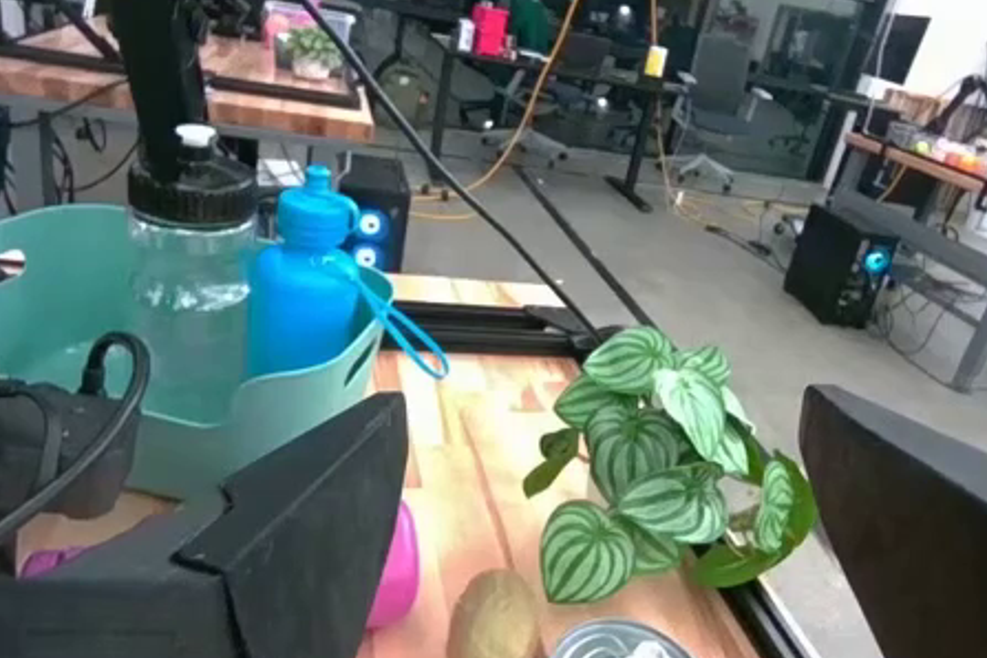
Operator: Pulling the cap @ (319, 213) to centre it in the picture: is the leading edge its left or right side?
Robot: right
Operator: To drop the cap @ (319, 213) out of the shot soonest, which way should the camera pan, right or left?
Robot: right
